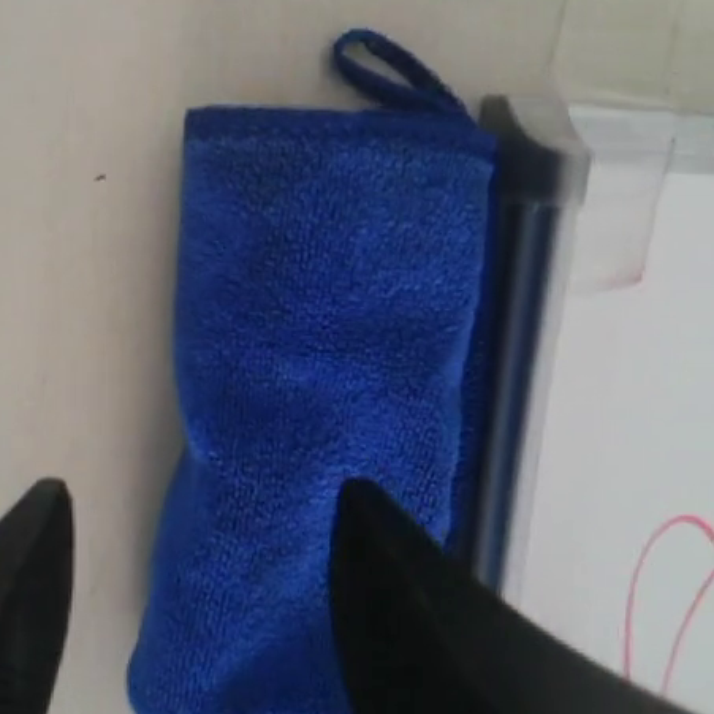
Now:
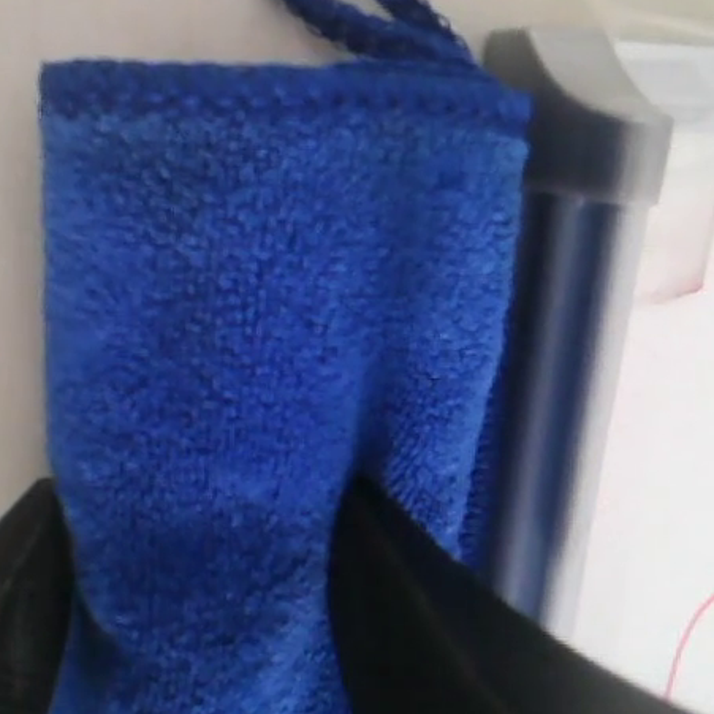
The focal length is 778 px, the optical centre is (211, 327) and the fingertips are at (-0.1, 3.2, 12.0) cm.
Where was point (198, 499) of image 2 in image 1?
[266, 378]
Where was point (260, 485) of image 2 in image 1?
[305, 373]
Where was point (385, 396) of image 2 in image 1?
[397, 322]
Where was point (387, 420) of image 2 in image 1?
[397, 339]
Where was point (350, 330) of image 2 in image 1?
[371, 272]
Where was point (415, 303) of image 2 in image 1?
[415, 258]
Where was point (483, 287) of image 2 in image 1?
[461, 251]
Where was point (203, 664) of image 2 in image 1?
[262, 488]
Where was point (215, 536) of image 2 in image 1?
[275, 406]
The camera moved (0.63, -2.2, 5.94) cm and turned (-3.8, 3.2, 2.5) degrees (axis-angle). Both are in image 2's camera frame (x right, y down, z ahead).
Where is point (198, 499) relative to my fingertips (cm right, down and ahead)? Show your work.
Same point in image 1: (266, 378)
Lens distortion: small
Without the rotation = (266, 378) rotated by (3.8, -3.2, -2.5) degrees = (223, 325)
Shift in y = 325 - 499 = -174 px
Pixels from centre = 325 - 327 = -2 px
Depth = (focal length · move down - pixels from centre · move ahead) / shift = (778 · (-2.2) - (-2) · 5.94) / (-174) = (-1711.6 - (-11.88)) / (-174) = -1699.72 / (-174) = 9.8 cm
Right of the camera = (x - centre x) · depth / focal length = (198 - 211) · 9.8 / 778 = -0.2 cm
Down from the camera = (y - centre y) · depth / focal length = (499 - 327) · 9.8 / 778 = 2.2 cm
From the fingertips = (right, down, depth) - fingertips = (-0.2, 2.2, 9.8) - (-0.1, 3.2, 12.0) = (-0.1, -1.0, -2.2) cm
Between the fingers? maybe
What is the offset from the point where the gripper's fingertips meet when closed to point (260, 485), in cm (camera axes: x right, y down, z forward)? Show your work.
Same point in image 1: (305, 373)
Lens distortion: small
Without the rotation = (305, 373) rotated by (3.8, -3.2, -2.5) degrees = (262, 318)
Shift in y = 318 - 485 = -167 px
Pixels from centre = 318 - 327 = -9 px
Depth = (focal length · move down - pixels from centre · move ahead) / shift = (778 · (-2.2) - (-9) · 5.94) / (-167) = (-1711.6 - (-53.46)) / (-167) = -1658.14 / (-167) = 9.9 cm
Right of the camera = (x - centre x) · depth / focal length = (260 - 211) · 9.9 / 778 = 0.6 cm
Down from the camera = (y - centre y) · depth / focal length = (485 - 327) · 9.9 / 778 = 2.0 cm
From the fingertips = (right, down, depth) - fingertips = (0.6, 2.0, 9.9) - (-0.1, 3.2, 12.0) = (0.7, -1.2, -2.1) cm
Between the fingers? no
